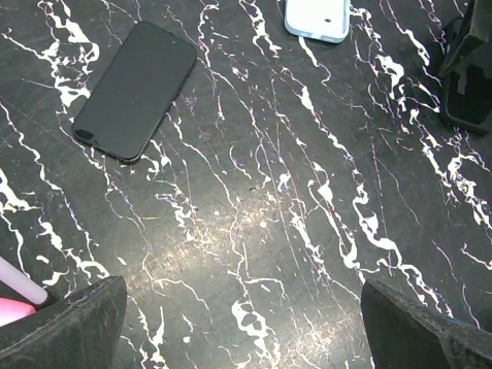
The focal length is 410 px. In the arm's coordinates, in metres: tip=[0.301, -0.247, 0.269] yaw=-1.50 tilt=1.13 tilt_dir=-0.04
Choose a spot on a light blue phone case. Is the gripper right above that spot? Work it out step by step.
Light blue phone case: at (319, 9)
Going straight down, the gripper lands at: (184, 318)
Error right in the picture ≈ 0.138 m
Error up in the picture ≈ 0.359 m
Picture right, in the arm's axes = (cos(yaw), sin(yaw)) = (cos(-1.50), sin(-1.50)) = (0.071, -0.997)
Picture up, in the arm's axes = (-sin(yaw), cos(yaw)) = (0.997, 0.071)
Move = error right × picture right + error up × picture up = 0.138 × (0.071, -0.997) + 0.359 × (0.997, 0.071) = (0.368, -0.112) m
New position = tip + move = (0.301, -0.247) + (0.368, -0.112) = (0.669, -0.359) m
Distance to move = √(0.368² + (-0.112)²) = 0.385 m
Lined up (within 0.02 m)? 0.385 ≥ 0.02, so no
